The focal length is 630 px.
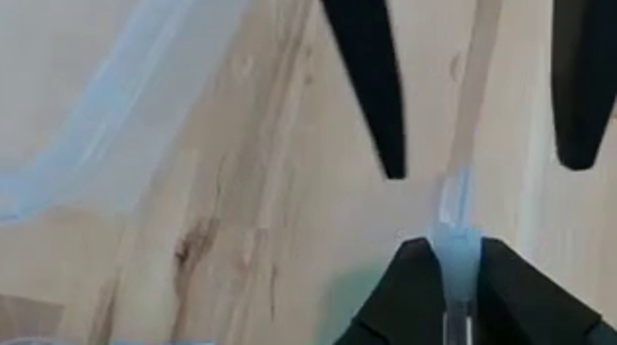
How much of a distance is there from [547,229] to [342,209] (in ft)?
0.38

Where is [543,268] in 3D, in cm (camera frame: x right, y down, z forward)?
(13.0, 5.3, 33.7)

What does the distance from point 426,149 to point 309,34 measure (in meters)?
0.09

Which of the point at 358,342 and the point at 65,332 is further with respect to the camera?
the point at 65,332

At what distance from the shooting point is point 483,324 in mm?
89

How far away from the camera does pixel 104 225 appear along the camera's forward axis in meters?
0.34

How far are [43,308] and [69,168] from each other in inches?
2.77

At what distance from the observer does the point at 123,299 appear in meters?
0.33

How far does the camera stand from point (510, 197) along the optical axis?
0.35 m

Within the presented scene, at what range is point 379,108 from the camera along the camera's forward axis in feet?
0.36

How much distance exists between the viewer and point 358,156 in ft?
1.14

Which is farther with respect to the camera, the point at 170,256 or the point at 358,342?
the point at 170,256

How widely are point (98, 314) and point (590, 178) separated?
27.3 cm

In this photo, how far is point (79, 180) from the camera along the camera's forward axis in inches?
13.42

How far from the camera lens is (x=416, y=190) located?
345 millimetres

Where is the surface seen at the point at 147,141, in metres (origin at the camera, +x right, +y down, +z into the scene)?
(-0.083, -0.016, 0.347)

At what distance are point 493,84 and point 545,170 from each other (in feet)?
0.19

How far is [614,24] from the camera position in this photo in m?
0.10

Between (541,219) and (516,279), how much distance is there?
0.28 m

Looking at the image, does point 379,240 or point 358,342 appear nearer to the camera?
point 358,342

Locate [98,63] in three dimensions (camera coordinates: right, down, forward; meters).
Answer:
(-0.110, -0.058, 0.356)
